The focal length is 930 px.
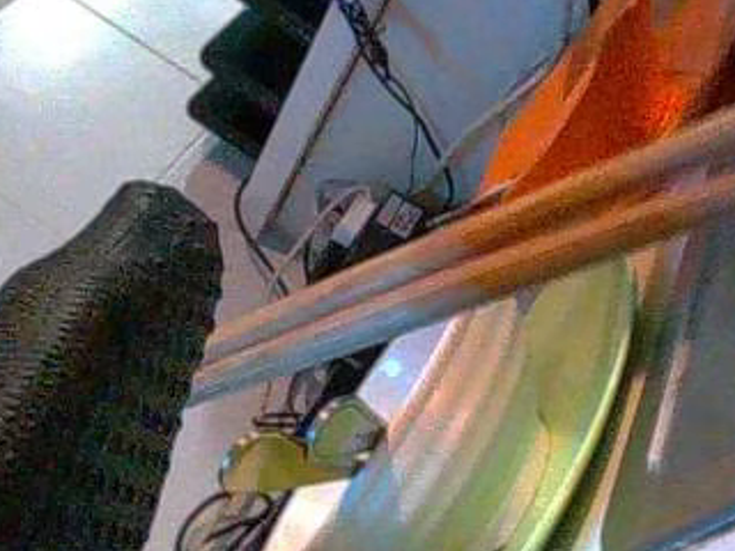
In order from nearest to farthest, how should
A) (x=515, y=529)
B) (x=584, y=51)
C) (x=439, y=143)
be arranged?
(x=515, y=529) → (x=584, y=51) → (x=439, y=143)

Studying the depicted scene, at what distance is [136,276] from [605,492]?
0.229 metres

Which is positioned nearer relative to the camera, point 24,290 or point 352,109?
point 24,290

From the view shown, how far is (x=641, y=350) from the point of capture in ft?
1.057

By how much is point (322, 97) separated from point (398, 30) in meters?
0.114

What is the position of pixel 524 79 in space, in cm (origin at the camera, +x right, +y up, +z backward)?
(12.3, 15.3, -69.3)

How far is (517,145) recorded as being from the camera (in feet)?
1.921

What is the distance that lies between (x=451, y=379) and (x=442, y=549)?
5.9 cm

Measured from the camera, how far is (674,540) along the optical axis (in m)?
0.228

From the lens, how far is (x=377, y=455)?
29.5 cm

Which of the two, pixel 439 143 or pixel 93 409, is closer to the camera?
pixel 93 409

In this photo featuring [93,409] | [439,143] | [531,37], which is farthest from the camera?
[439,143]

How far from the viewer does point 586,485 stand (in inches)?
11.66

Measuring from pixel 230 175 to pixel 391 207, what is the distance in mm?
281

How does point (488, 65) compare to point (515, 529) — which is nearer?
point (515, 529)

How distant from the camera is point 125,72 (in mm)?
1082

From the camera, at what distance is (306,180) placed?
36.21 inches

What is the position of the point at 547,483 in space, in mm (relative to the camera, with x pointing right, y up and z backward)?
(60, -67, -304)

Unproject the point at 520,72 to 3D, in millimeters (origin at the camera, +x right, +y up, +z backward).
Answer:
(119, 158, -691)

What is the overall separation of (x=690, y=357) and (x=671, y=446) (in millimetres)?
36

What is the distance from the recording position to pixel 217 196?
3.352 feet

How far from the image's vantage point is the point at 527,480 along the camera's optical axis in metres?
0.325

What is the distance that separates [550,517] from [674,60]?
0.297 metres
